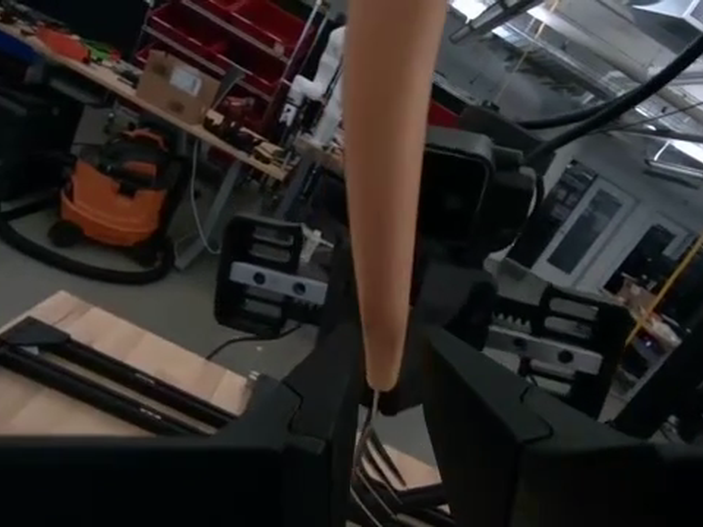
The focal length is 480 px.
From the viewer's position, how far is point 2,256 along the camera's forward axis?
2.063m

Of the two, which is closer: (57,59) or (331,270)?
(331,270)

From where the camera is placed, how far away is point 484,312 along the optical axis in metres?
0.196

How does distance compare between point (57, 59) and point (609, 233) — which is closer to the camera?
point (57, 59)

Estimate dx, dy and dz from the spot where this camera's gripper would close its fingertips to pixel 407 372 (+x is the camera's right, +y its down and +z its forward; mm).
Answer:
(8, 16, 47)

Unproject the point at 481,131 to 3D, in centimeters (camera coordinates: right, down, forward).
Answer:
(7.2, -7.3, 26.3)

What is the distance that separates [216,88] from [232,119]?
9.05 inches

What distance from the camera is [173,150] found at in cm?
271.6

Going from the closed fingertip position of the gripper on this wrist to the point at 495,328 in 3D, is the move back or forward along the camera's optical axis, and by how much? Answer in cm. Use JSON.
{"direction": "forward", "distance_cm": 10.1}

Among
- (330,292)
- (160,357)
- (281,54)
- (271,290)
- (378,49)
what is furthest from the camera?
(281,54)

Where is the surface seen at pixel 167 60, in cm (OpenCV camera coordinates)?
(-94.9, -104.6, 244.4)

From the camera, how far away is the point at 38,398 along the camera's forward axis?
22.08 inches

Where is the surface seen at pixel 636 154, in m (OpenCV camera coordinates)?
(2.866, -1.098, 4.736)

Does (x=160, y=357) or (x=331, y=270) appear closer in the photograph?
(x=331, y=270)

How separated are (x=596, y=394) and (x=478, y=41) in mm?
5360

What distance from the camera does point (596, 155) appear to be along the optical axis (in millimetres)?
4793

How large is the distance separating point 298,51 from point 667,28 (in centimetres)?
292.4

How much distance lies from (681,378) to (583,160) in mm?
4854

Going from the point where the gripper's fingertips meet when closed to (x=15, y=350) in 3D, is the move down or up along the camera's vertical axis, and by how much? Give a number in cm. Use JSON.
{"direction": "down", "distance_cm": 8.8}

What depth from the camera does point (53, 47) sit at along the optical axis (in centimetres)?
246.7

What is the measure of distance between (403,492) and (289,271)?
55.4cm

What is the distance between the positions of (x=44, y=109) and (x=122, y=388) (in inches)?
94.07

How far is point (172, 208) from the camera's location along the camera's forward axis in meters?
2.674

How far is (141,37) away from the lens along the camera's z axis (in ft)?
13.161

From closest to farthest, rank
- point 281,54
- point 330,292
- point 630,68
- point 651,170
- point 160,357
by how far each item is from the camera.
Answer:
1. point 330,292
2. point 160,357
3. point 281,54
4. point 630,68
5. point 651,170

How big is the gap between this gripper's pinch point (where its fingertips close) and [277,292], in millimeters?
125

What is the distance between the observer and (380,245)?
0.293 ft
